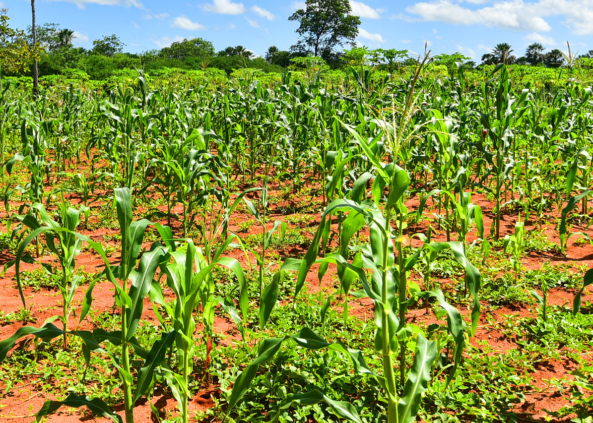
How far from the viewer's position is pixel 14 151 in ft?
30.9

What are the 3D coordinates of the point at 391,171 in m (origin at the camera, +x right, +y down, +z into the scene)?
(0.36, -0.16, 2.13)

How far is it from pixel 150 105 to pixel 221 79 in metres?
17.7

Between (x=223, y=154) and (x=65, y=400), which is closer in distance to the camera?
(x=65, y=400)

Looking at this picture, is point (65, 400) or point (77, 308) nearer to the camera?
point (65, 400)

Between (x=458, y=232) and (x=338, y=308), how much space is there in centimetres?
149

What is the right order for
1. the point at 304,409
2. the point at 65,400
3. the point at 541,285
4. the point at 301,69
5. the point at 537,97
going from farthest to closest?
the point at 301,69 > the point at 537,97 > the point at 541,285 > the point at 304,409 > the point at 65,400

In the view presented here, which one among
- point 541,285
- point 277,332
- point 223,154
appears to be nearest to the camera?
point 277,332

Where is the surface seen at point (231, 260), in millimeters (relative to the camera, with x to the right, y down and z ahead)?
(-262, 189, 2145)

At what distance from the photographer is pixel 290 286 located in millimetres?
4292

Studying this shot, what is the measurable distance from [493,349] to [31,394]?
104 inches

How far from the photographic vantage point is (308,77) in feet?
42.7

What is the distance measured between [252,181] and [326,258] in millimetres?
6133

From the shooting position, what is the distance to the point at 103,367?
3030 mm

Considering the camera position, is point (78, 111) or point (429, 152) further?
point (78, 111)

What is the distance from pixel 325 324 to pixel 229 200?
2.06 m

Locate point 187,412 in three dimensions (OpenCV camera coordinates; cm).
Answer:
(-49, 89, 246)

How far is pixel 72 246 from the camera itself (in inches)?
127

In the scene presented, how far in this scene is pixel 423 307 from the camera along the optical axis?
4.05m

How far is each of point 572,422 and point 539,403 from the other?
23 cm

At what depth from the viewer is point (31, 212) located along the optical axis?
131 inches

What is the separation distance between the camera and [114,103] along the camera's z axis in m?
7.94

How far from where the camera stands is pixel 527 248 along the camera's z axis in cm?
524
